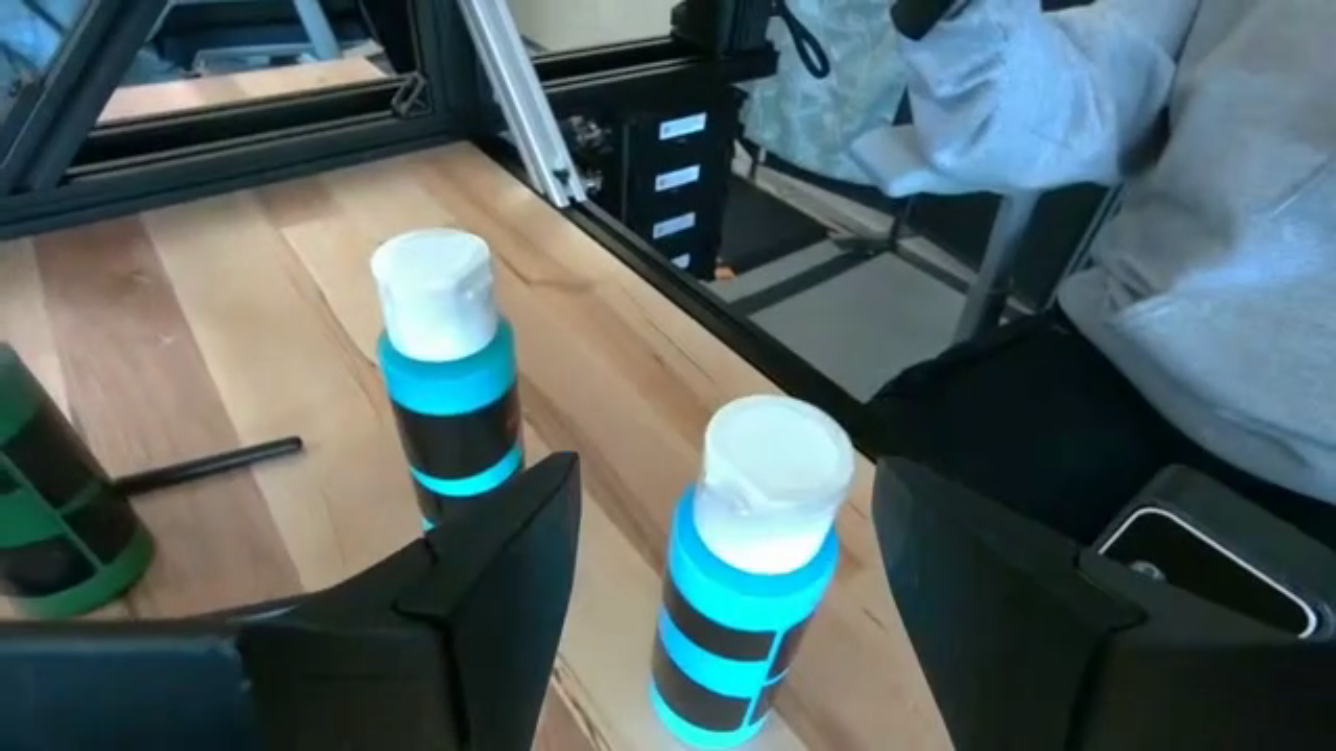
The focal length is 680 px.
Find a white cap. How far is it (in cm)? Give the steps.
Position in the image: (428, 263)
Endpoints: (426, 229), (444, 359)
Size in pixels = √((444 - 426)² + (359 - 229)²) = 131 px
True size ≈ 3.1 cm
Depth = focal length · true size / size in pixels = 680 · 3.1 / 131 = 16.1 cm
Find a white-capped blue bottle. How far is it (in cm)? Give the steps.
Position in the image: (447, 341)
Endpoints: (387, 389), (514, 354)
Size in pixels = √((514 - 387)² + (389 - 354)²) = 132 px
True size ≈ 3.2 cm
Depth = focal length · true size / size in pixels = 680 · 3.2 / 132 = 16.5 cm
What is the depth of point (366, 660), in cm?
4.6
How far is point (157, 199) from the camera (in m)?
0.34
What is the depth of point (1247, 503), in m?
0.18
